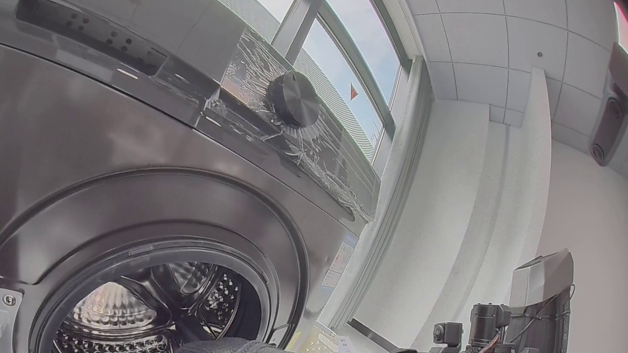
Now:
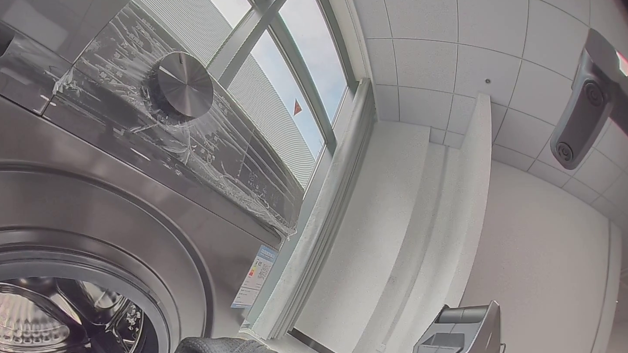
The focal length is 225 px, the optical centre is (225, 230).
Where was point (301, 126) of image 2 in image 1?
[357, 112]
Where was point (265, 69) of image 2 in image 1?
[315, 57]
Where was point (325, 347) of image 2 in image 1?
[383, 338]
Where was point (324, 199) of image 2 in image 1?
[386, 185]
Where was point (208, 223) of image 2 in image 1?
[310, 214]
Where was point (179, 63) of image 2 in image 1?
[293, 80]
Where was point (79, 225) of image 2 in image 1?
[216, 219]
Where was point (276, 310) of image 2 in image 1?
[337, 299]
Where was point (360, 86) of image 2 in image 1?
[414, 65]
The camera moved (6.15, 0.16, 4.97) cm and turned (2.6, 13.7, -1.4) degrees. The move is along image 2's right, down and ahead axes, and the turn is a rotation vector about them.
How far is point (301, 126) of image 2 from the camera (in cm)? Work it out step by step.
Match in image 1: (357, 112)
Lens distortion: too large to triangulate
Depth ≈ 164.1 cm
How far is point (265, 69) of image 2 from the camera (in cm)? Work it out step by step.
Match in image 1: (315, 57)
Lens distortion: too large to triangulate
Depth ≈ 117.1 cm
